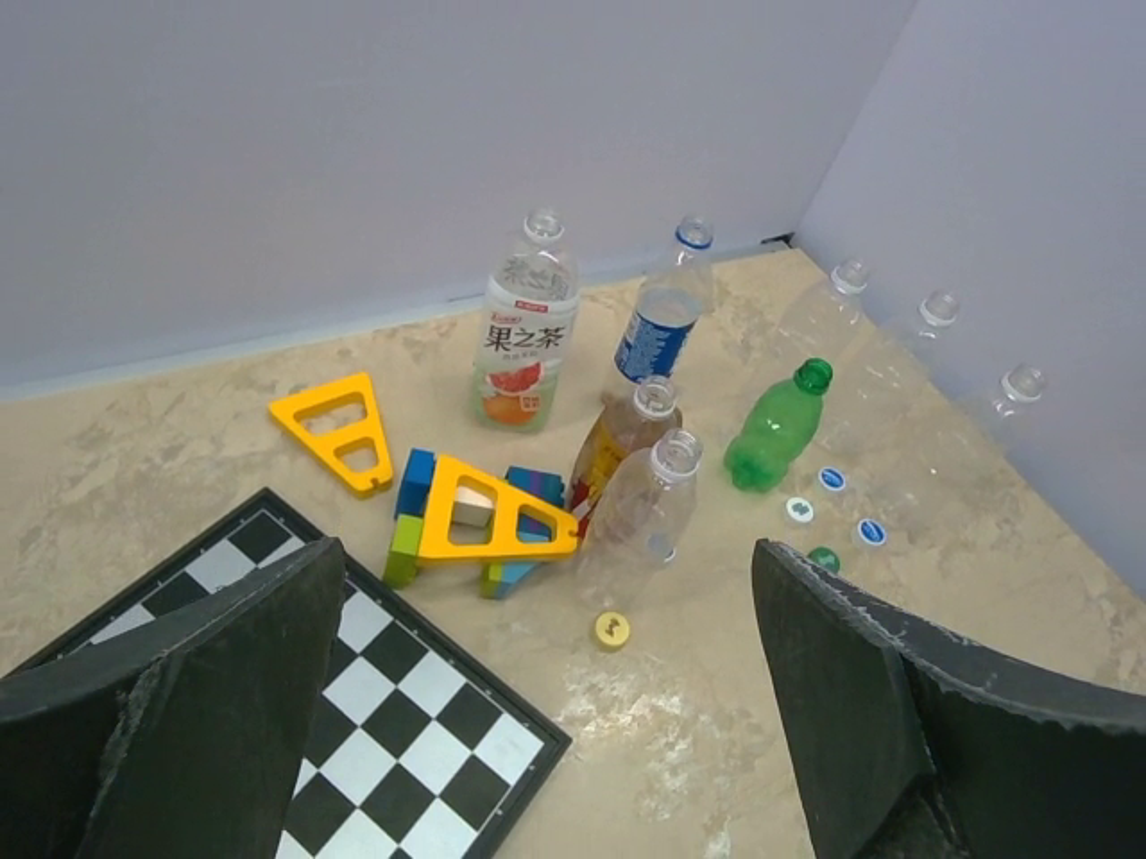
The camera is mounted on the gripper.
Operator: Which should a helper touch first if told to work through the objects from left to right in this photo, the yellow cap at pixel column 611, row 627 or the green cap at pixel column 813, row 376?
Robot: the yellow cap
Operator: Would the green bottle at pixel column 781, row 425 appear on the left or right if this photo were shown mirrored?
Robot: left
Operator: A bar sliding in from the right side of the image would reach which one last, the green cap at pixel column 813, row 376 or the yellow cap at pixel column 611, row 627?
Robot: the yellow cap
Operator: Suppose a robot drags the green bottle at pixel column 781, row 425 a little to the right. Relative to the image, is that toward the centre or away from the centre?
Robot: away from the centre
